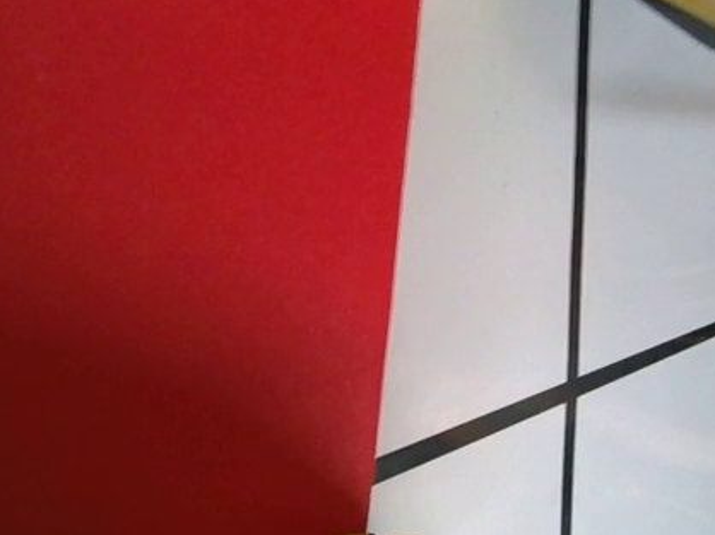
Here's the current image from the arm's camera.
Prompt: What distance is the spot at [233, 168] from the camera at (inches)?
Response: 3.0 inches

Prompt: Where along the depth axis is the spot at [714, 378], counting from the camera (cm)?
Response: 17.2 centimetres

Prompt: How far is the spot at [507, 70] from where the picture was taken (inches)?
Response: 4.1 inches

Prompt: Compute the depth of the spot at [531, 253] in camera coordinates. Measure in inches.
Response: 4.5 inches

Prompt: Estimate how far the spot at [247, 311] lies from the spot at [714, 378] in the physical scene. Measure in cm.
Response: 14.4 centimetres

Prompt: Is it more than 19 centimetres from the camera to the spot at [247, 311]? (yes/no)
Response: no

